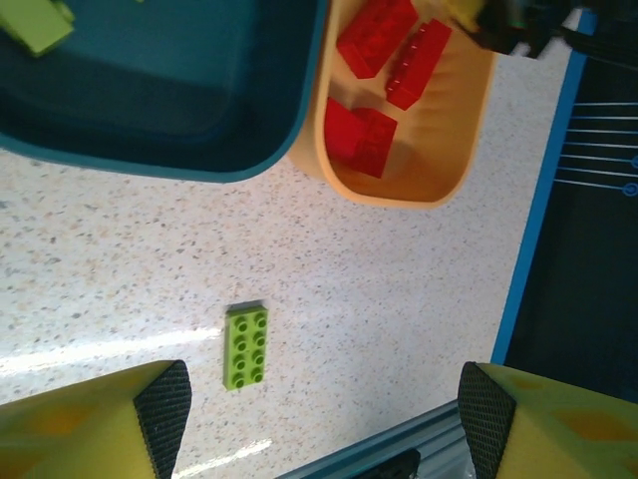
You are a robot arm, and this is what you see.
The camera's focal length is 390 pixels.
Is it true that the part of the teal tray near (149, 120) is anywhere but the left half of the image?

No.

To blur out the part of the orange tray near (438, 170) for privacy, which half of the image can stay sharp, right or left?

Left.

